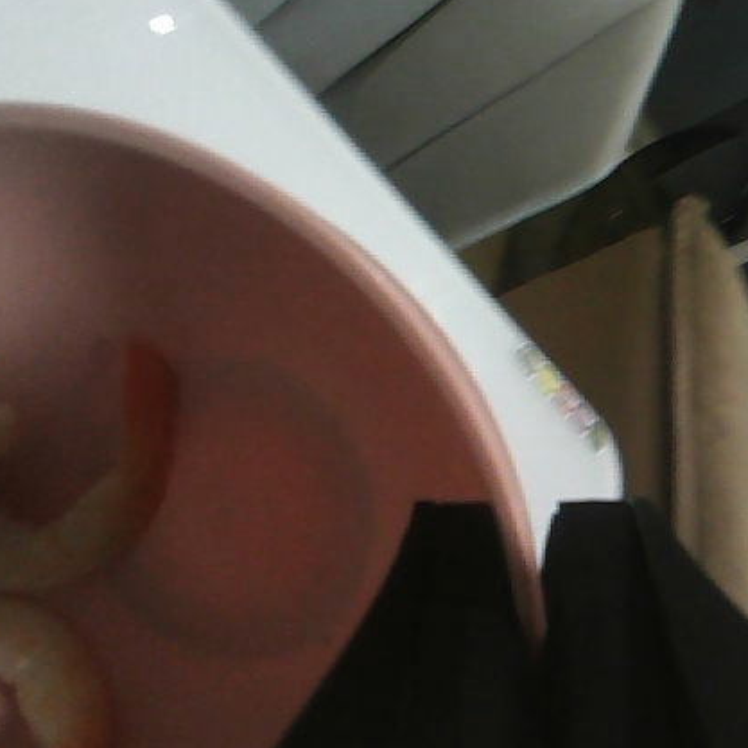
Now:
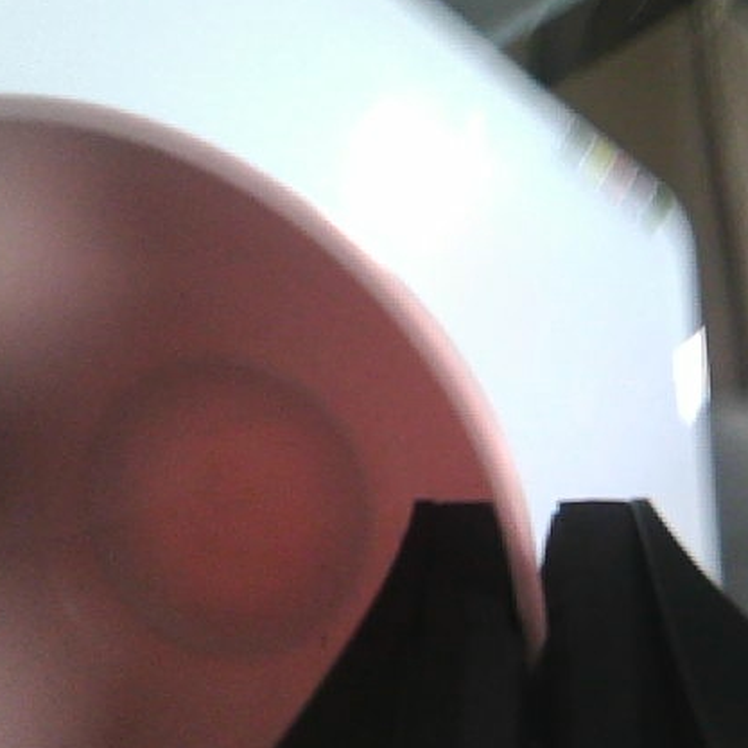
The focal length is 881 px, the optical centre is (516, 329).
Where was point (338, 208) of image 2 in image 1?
hidden
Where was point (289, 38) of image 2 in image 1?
hidden
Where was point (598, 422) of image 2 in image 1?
hidden
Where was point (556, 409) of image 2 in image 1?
hidden
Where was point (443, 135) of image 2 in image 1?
hidden
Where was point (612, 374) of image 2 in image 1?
hidden
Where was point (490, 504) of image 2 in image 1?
on the gripper
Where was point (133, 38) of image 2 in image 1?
hidden
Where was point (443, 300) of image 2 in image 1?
hidden
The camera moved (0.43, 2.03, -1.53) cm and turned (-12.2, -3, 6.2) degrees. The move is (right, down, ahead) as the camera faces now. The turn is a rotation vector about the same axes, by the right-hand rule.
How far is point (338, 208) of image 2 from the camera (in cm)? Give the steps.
Match in image 1: hidden, so can't triangulate
Depth ~ 51.6 cm
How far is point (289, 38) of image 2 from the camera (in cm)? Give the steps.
Match in image 1: hidden, so can't triangulate
Depth ~ 53.4 cm
